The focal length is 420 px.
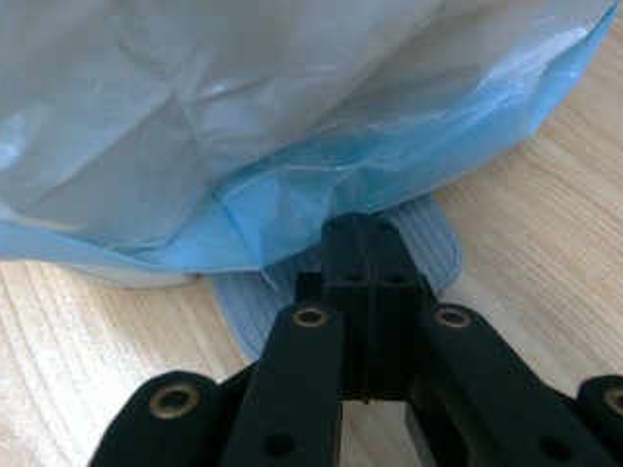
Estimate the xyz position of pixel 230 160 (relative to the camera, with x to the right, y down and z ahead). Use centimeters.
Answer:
(-1.2, -1.0, 6.1)

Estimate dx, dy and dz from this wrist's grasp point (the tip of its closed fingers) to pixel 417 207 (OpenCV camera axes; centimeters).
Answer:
(2.3, -1.4, 1.4)

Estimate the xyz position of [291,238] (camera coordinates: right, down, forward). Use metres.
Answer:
(-0.004, 0.001, 0.089)

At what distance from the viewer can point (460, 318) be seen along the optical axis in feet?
0.238

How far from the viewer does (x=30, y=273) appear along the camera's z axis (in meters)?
0.129

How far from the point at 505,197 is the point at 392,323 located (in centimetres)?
8.6

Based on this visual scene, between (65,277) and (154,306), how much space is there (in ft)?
0.101

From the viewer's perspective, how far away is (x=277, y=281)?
0.350 ft

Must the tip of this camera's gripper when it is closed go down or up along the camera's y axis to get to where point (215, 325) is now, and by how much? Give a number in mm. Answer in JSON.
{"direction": "down", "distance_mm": 20}

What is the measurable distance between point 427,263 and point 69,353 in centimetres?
10.4

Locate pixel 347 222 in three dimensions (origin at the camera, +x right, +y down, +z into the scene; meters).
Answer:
(0.008, -0.002, 0.096)

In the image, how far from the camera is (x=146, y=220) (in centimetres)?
6.2

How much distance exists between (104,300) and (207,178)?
8.0 centimetres

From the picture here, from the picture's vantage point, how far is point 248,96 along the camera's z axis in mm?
52

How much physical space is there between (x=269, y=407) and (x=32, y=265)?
11.3 centimetres

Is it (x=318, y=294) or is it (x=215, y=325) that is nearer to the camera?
(x=318, y=294)

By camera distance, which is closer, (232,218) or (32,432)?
(232,218)

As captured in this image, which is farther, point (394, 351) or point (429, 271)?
point (429, 271)

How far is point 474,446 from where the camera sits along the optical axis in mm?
52

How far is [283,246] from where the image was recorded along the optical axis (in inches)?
3.46

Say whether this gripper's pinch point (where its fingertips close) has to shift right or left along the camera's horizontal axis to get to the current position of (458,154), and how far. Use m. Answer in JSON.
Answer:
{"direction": "right", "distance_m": 0.024}

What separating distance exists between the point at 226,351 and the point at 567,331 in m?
0.094

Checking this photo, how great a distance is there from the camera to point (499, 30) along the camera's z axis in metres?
0.075

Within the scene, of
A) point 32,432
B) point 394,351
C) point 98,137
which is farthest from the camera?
point 32,432

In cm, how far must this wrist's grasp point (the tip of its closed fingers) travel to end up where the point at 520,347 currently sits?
5.4

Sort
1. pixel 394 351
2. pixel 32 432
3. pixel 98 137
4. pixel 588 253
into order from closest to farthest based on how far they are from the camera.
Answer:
1. pixel 98 137
2. pixel 394 351
3. pixel 32 432
4. pixel 588 253

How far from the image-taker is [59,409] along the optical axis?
0.356ft
